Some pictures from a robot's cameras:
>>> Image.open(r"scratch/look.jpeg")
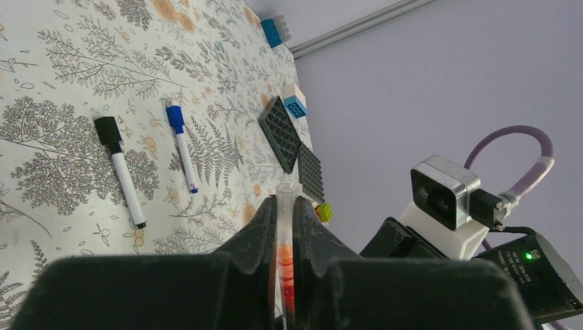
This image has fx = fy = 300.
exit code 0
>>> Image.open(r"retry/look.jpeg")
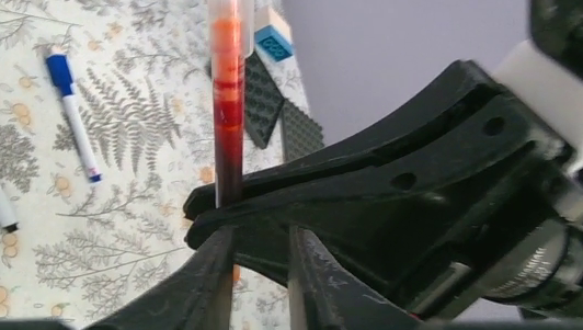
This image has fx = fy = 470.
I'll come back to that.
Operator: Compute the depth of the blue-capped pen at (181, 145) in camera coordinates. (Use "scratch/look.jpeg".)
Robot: 34.1 cm or so.
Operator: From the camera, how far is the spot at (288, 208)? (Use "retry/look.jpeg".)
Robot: Roughly 16.7 cm from the viewpoint.
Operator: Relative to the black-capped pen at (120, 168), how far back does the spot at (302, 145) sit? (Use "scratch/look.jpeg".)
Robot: Roughly 45.3 cm farther from the camera.
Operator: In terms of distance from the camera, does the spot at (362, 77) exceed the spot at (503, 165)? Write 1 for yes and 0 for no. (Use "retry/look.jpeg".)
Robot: 1
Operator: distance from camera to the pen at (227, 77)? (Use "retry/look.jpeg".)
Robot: Its depth is about 14.1 cm.
